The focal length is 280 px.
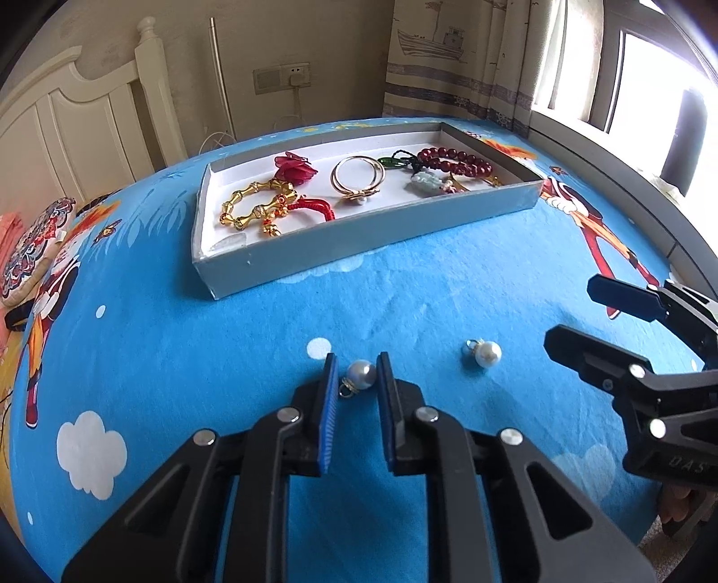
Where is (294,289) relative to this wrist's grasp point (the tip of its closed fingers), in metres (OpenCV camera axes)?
(-0.038, -0.038, 0.032)

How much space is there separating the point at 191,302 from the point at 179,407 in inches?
2.79

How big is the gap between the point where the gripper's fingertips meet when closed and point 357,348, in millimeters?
10

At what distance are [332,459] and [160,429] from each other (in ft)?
0.303

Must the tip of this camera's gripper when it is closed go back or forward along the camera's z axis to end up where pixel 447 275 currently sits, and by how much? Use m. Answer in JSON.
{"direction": "forward", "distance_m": 0.037}

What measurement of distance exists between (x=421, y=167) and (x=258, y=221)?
165mm

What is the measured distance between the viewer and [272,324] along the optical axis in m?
0.147

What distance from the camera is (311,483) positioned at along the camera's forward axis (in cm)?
9.6

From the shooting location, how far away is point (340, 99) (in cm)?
74.5

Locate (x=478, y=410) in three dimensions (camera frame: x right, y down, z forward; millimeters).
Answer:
(57, 54, 114)

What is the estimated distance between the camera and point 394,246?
184mm

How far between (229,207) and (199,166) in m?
0.156

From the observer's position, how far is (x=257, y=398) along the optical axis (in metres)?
0.120

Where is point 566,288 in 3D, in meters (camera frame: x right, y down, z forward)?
(0.152, -0.005, 0.160)

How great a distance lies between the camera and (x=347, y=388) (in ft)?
0.403

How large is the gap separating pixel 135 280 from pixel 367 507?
22.6 centimetres

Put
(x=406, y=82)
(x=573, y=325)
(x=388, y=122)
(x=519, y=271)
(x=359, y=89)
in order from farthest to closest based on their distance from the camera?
(x=359, y=89) > (x=406, y=82) > (x=388, y=122) > (x=519, y=271) > (x=573, y=325)

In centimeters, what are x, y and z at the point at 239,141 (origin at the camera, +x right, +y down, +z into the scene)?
(-38.1, -49.8, 73.3)

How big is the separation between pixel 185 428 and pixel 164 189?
28.8cm

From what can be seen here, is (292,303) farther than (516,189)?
No

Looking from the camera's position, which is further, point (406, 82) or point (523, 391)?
point (406, 82)

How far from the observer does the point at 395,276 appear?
16.7 cm

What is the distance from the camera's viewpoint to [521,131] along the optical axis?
1.282 ft

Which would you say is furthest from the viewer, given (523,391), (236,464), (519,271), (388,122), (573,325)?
(388,122)

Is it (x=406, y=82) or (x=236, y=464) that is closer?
(x=236, y=464)

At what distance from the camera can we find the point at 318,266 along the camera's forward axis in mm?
173

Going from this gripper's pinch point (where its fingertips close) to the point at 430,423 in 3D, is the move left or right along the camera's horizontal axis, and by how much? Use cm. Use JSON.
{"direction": "right", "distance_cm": 2.1}
